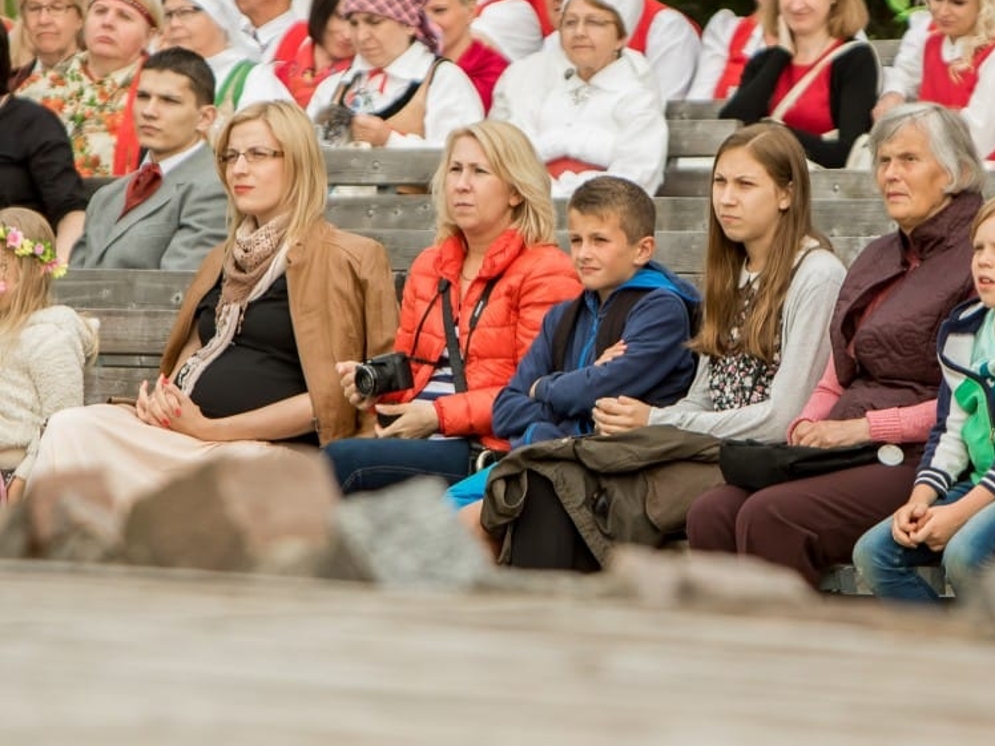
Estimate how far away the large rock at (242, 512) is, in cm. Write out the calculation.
Edges: (124, 519), (333, 526)
Real size: about 21.8 cm
Apparent size = sqrt((333 - 124)^2 + (526 - 519)^2) = 209 px
Focal length: about 5150 px
Depth = focal length * real size / apparent size = 5150 * 21.8 / 209 = 537.2 cm
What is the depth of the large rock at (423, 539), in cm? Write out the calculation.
Edges: (343, 550), (487, 550)
Real size: about 14.5 cm
Apparent size = 487 - 343 = 144 px
Depth = focal length * real size / apparent size = 5150 * 14.5 / 144 = 518.6 cm
